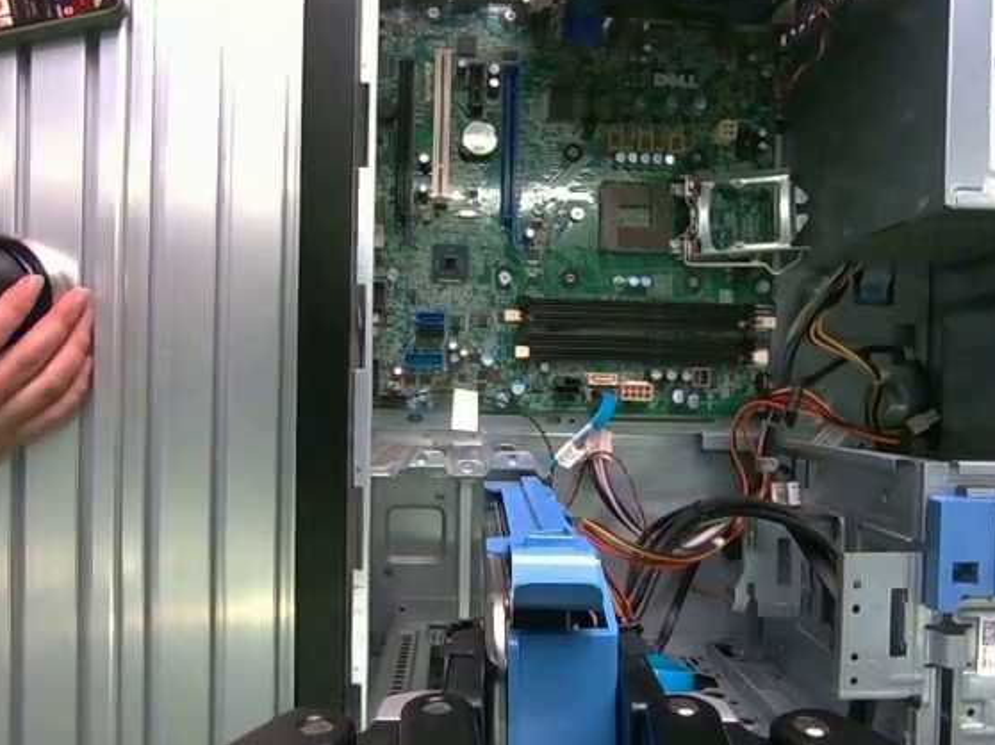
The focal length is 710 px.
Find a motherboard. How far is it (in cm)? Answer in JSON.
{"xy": [539, 286], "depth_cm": 41.8}
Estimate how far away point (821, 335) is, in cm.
39.3
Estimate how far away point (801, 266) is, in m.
0.434
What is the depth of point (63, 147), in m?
0.419
